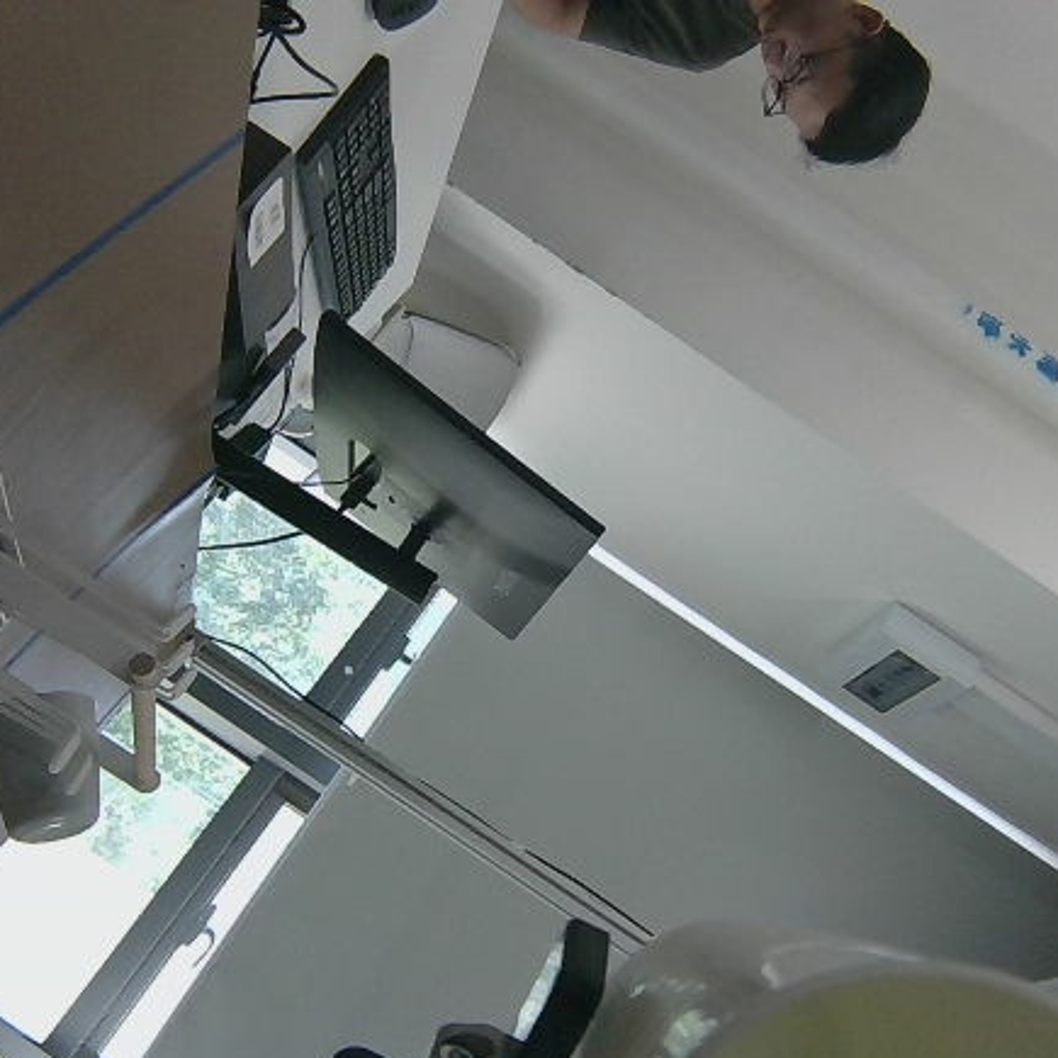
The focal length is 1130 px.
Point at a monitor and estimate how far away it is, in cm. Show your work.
Position in the image: (414, 473)
Edge pixels: (311, 389), (557, 584)
Apparent span = √((557 - 311)² + (584 - 389)²) = 314 px
True span ≈ 31.5 cm
Depth = focal length · true span / apparent span = 1130 · 31.5 / 314 = 113.4 cm
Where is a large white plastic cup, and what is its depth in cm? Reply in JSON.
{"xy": [743, 1047], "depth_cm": 23.0}
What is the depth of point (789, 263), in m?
2.429
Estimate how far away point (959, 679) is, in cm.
253.6
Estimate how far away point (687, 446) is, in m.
2.528
